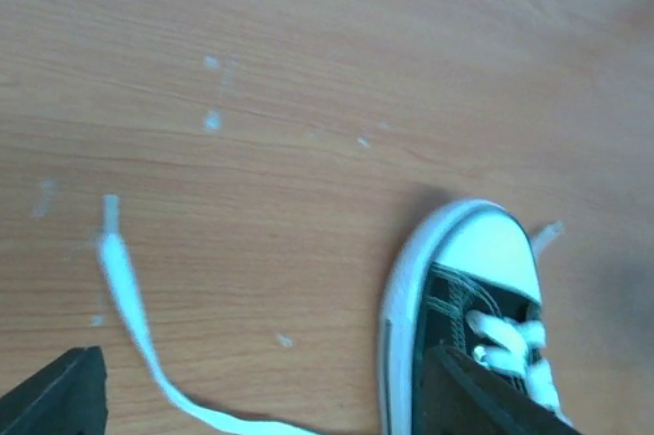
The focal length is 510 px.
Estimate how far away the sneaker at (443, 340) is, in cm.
26.0
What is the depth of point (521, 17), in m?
0.458
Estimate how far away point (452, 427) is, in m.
0.086
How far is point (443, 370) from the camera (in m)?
0.090
